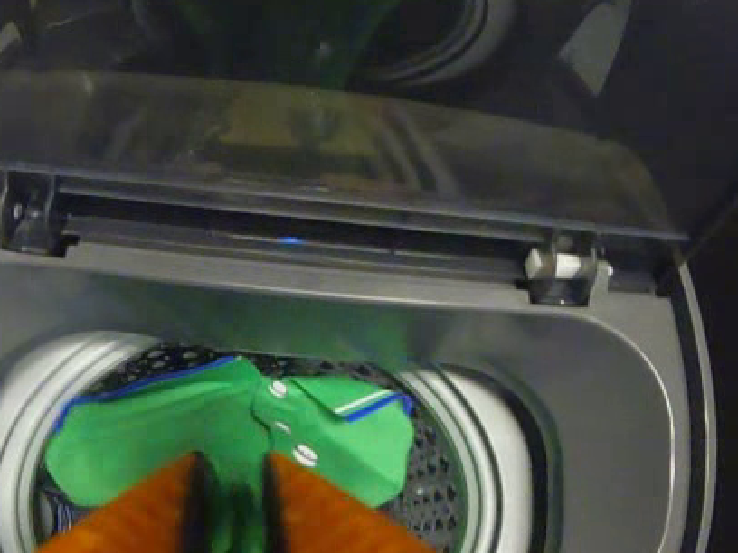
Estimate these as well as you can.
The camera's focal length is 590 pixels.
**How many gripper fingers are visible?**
Two.

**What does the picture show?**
An orange-fingered gripper reaches toward a green garment inside an open top-loading washing machine.

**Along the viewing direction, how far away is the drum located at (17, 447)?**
0.23 meters

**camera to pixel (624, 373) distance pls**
0.25 meters

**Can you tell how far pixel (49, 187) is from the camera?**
0.21 meters

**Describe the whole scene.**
A top-loading washing machine is open, with a green garment trimmed in blue and white lying in its perforated drum. The gripper's two orange fingers reach in from the bottom of the view. The raised lid is dark and shiny, and the rim around the opening is grey.

